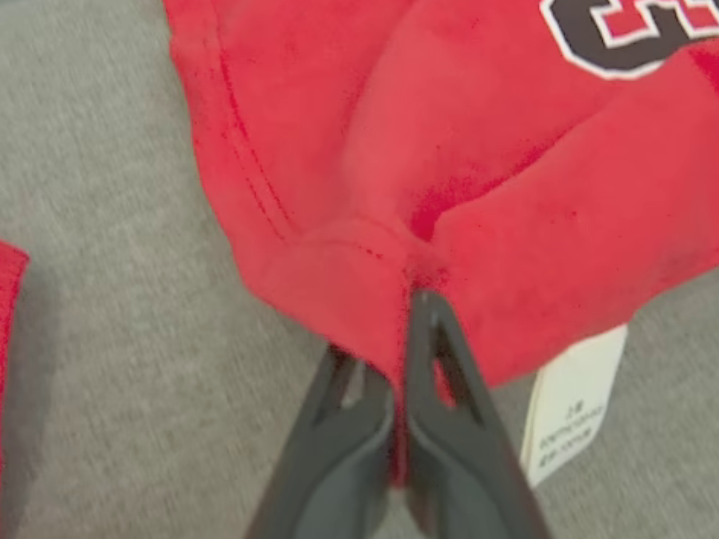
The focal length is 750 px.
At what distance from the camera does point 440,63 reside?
0.753 ft

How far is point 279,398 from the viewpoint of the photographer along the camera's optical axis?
20.2cm

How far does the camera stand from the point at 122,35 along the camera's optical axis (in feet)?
0.851

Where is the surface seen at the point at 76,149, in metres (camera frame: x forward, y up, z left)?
(0.234, 0.038, 0.088)

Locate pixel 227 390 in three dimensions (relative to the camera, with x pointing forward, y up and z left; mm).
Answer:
(202, -33, 35)

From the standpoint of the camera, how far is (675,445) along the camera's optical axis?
0.200 metres

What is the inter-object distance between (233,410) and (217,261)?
4.5 cm

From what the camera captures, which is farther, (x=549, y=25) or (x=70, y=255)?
(x=549, y=25)

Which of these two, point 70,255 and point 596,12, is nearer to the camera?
point 70,255

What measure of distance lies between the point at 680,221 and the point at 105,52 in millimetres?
191

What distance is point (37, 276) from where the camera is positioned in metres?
0.214

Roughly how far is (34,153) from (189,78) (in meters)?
0.054

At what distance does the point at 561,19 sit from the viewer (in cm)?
25.2

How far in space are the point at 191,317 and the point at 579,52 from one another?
152 mm

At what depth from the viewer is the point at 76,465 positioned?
0.193 meters

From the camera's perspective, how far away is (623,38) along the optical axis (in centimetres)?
25.1
